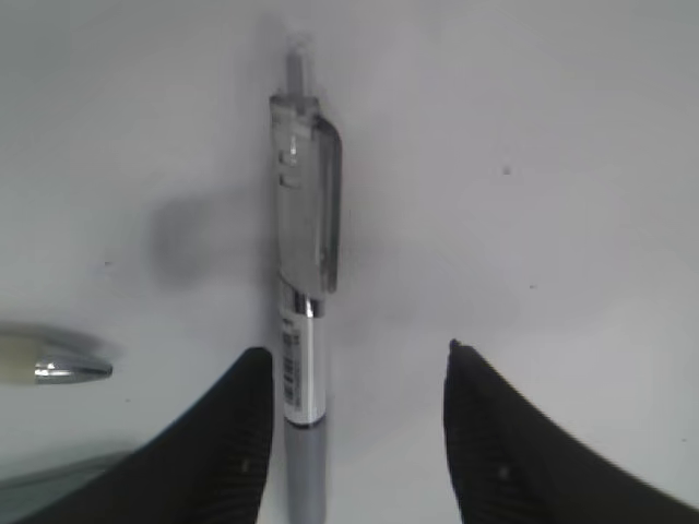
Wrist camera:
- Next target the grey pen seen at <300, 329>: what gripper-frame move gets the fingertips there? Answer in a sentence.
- Your fingertips get to the grey pen seen at <300, 329> if you move the hand 1.5 centimeters to the left, 0.5 centimeters up and 1.6 centimeters forward.
